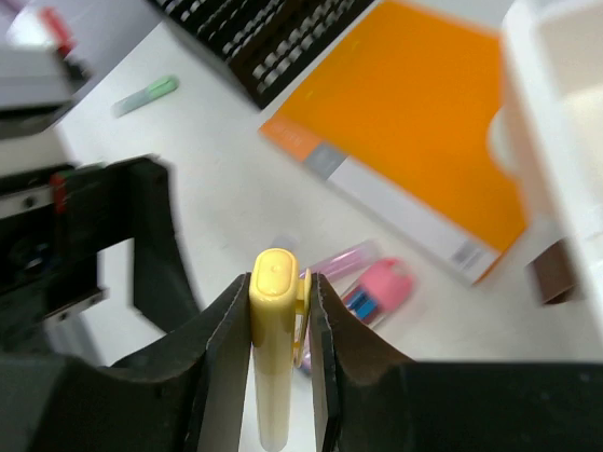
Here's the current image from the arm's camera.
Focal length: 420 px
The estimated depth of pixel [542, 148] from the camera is 17.5 cm.
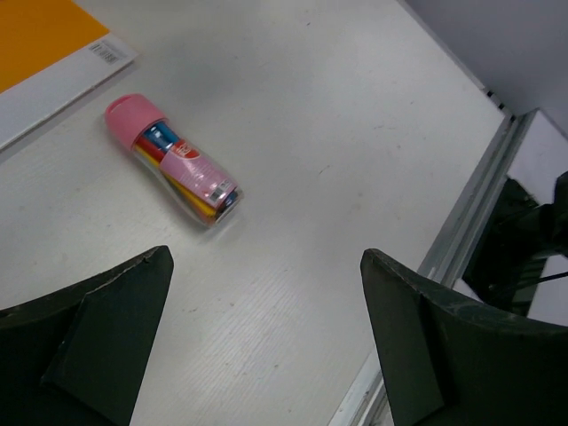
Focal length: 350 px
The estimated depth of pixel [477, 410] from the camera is 6.7 cm.
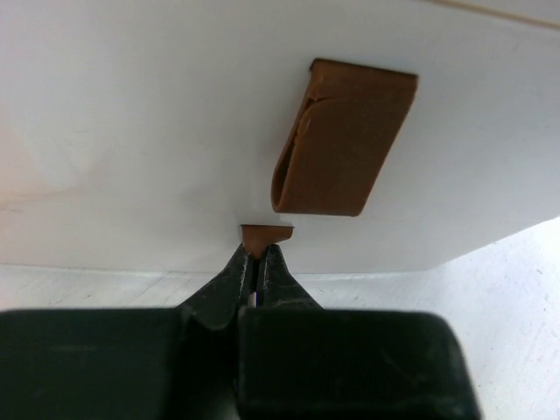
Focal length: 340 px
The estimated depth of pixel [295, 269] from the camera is 18.0 cm.
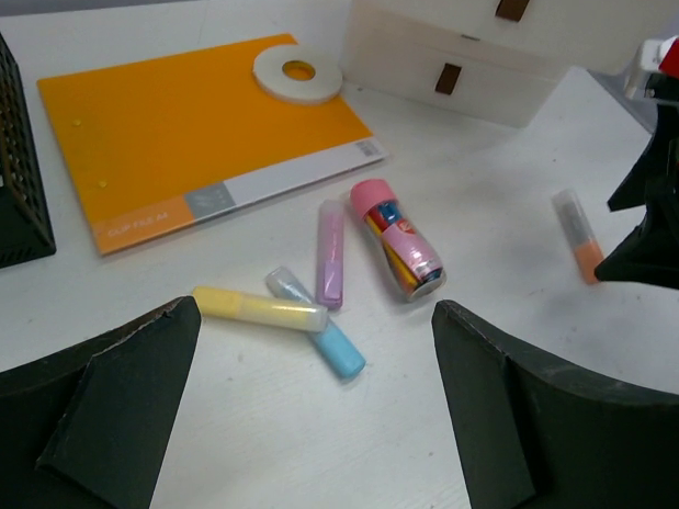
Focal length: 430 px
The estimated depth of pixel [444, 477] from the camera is 34.3 cm.
